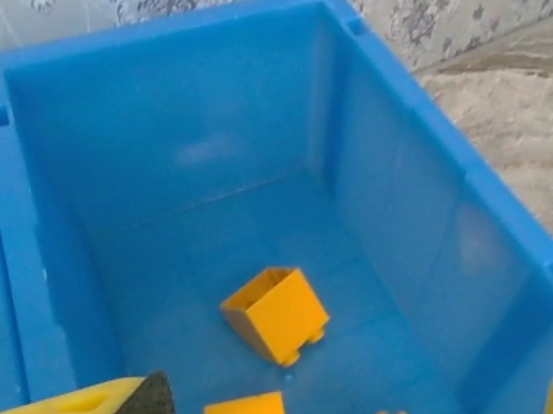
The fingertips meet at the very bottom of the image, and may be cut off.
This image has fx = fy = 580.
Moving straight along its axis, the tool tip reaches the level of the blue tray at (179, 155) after 19.3 centimetres.
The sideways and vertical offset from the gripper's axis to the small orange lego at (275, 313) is 3.3 centimetres left and 8.2 centimetres down.
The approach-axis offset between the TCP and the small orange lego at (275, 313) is 13.2 centimetres.
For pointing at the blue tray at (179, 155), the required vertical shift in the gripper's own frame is down.
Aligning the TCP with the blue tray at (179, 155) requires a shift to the left.
